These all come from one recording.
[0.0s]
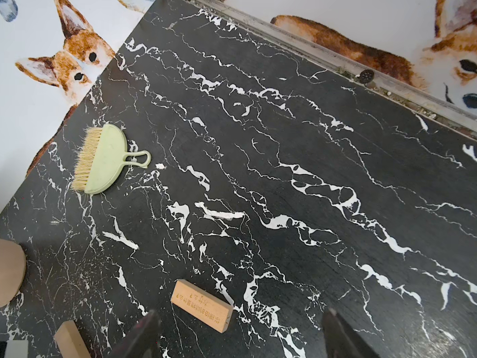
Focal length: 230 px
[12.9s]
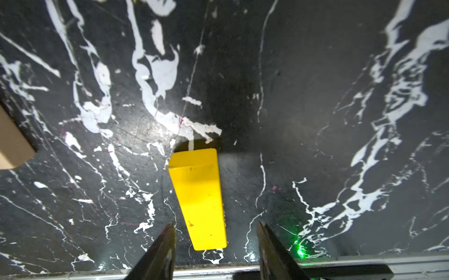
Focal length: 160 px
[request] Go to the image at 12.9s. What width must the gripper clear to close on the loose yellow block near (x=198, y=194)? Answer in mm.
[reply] 30 millimetres
